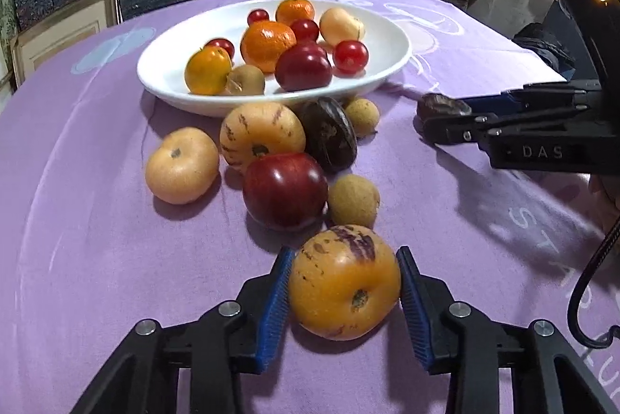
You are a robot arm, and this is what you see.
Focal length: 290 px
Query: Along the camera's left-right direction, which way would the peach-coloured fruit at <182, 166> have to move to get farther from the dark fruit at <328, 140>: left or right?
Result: left
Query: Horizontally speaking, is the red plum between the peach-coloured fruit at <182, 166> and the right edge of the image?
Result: yes
